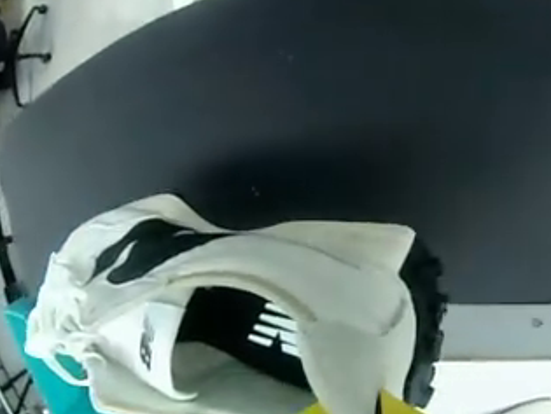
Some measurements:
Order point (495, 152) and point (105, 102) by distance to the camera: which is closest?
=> point (495, 152)
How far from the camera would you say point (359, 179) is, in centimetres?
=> 38.5
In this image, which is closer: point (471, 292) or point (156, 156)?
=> point (471, 292)
